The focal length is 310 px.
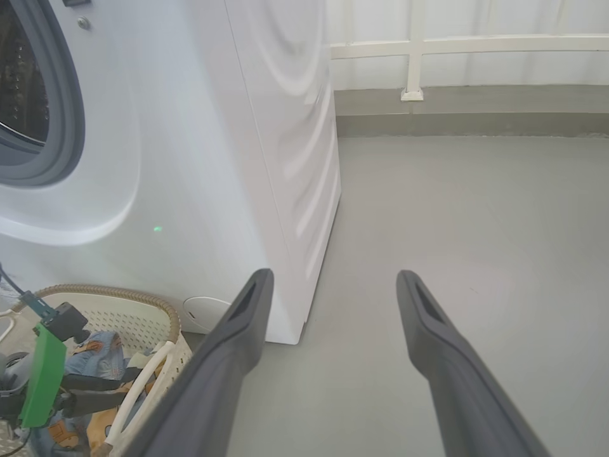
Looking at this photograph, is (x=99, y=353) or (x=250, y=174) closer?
(x=250, y=174)

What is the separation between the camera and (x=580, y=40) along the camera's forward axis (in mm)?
736

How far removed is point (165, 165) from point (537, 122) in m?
0.960

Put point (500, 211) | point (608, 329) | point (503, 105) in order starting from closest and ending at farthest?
point (608, 329), point (500, 211), point (503, 105)

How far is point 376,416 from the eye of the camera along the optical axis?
37.9cm

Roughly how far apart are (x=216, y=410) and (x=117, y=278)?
1.430 feet

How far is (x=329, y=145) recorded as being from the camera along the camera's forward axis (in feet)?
1.849

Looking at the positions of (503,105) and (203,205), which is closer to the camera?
(203,205)

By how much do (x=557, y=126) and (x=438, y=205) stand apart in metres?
0.478

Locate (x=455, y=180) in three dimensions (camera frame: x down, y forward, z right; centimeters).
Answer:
(-11.5, 72.8, 36.4)

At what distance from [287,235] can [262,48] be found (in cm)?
19.5

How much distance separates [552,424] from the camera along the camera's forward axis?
336 mm

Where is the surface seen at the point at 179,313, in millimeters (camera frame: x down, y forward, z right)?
(123, 456, -178)

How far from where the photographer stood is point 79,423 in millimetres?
390

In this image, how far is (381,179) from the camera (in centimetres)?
77.0

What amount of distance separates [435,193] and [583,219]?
289 millimetres

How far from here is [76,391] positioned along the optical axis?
321mm

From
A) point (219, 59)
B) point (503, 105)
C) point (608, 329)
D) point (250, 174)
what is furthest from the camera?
point (503, 105)

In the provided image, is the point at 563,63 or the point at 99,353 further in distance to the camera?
the point at 563,63

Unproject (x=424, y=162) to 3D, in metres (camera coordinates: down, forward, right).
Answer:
(-0.172, 0.800, 0.314)

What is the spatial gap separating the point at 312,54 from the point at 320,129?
0.359ft

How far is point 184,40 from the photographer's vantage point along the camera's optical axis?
7.84 inches

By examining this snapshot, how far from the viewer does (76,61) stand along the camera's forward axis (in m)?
0.247
